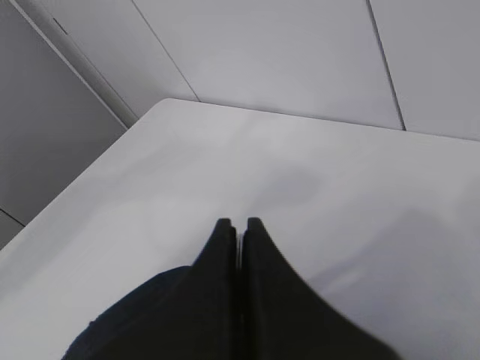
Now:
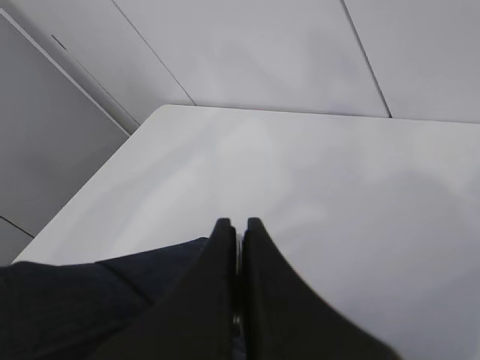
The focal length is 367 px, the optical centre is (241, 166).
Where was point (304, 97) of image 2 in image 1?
[315, 102]
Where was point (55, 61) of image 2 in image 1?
[55, 46]
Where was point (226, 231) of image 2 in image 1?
on the gripper
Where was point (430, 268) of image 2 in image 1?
[442, 288]
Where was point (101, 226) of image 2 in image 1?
[97, 219]
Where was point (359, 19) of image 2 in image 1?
[384, 29]
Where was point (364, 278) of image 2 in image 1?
[373, 294]
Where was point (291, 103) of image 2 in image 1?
[300, 108]
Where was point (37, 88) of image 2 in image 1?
[35, 73]
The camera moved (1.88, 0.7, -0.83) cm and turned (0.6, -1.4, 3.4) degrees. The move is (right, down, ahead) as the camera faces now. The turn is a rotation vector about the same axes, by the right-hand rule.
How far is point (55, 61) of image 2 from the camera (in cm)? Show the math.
Same point in image 1: (55, 46)
Lens distortion: small
Corrected for the turn = (55, 46) rotated by (-0.6, 1.4, -3.4) degrees = (60, 62)
Disparity in x = 60 - 55 = 5 px, too small to triangulate
Depth by eye: about 94.7 cm
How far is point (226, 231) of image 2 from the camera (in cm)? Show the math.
Same point in image 1: it moves with the camera, so can't triangulate
Depth by eye: about 10.5 cm
